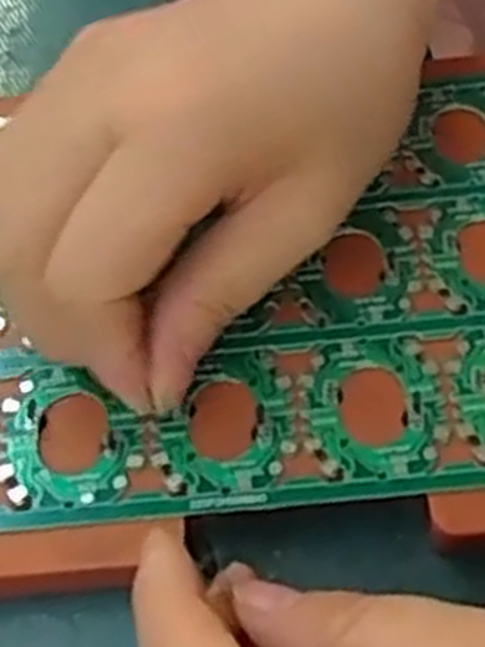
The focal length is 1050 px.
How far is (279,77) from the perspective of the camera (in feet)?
0.692

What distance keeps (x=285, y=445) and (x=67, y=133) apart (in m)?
0.084

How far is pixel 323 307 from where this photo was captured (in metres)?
0.257

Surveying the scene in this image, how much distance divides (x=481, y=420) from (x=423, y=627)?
0.205 feet

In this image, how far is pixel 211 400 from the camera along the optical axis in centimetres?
24.8

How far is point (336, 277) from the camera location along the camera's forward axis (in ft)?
0.858

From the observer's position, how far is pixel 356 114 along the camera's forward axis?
0.231 m

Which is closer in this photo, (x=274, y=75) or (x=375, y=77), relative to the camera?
(x=274, y=75)

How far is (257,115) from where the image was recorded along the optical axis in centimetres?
20.9

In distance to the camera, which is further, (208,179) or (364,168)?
(364,168)

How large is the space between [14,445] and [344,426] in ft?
0.245

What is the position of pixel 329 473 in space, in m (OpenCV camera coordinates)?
(0.019, 0.033, 0.235)

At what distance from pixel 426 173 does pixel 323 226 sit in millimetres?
53

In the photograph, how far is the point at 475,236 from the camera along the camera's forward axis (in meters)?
0.264

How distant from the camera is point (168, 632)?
18.2cm

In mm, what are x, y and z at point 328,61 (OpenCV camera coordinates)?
(19, -57, 223)

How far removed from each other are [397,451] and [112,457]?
0.063m

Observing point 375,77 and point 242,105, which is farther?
point 375,77

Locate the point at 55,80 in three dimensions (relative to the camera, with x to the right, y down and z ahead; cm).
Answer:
(-4.0, -5.2, 22.2)

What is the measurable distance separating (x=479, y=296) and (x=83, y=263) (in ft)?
0.331

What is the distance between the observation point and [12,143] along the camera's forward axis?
22.3 cm
